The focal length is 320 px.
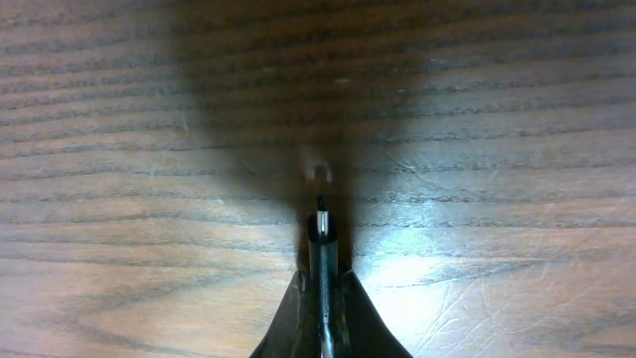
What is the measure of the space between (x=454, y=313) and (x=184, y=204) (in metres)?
0.090

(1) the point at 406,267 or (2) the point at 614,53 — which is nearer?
(2) the point at 614,53

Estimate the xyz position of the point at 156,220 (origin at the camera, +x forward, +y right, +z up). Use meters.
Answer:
(0.087, -0.043, -0.012)

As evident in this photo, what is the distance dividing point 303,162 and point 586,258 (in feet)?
0.253

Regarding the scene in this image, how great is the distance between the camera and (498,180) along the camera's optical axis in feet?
0.226

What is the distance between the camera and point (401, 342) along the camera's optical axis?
4.73 inches

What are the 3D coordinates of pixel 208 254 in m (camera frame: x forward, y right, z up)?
(0.095, -0.032, -0.023)

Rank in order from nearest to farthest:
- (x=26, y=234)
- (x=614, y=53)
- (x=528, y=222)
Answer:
(x=614, y=53) < (x=528, y=222) < (x=26, y=234)

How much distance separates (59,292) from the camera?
119 millimetres

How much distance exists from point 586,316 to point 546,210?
5.4cm

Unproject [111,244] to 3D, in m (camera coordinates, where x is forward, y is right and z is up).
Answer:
(0.096, -0.061, -0.020)

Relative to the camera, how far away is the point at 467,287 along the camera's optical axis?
95 mm

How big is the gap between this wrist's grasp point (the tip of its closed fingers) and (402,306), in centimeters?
3.1

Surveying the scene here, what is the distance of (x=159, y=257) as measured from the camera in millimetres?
98

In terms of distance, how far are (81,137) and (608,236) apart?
12.5 cm

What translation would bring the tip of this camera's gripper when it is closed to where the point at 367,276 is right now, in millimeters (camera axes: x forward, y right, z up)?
(1, 16, 5)

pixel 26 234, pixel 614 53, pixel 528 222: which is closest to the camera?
pixel 614 53

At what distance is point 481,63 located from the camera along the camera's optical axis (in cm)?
5.4

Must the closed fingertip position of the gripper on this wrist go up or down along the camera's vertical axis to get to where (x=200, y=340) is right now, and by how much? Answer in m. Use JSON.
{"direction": "down", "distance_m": 0.034}

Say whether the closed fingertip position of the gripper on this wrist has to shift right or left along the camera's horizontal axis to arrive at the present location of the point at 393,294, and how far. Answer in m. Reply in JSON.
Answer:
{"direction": "right", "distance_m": 0.024}

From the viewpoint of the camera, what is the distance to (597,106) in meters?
0.057

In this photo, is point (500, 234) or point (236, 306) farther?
point (236, 306)

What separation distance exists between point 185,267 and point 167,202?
2.8 cm

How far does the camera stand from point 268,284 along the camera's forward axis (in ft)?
0.338

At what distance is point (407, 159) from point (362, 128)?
0.012m

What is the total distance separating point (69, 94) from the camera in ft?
0.212

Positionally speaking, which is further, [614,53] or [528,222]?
[528,222]
